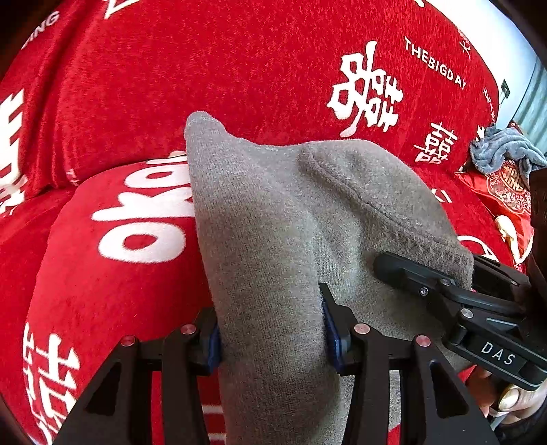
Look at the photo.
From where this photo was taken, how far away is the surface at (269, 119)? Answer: roughly 0.308 m
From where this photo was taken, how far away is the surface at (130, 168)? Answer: roughly 0.302 m
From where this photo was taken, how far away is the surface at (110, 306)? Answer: roughly 0.156 m
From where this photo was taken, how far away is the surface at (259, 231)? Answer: roughly 0.103 m
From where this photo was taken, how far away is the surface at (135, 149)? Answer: roughly 0.281 m
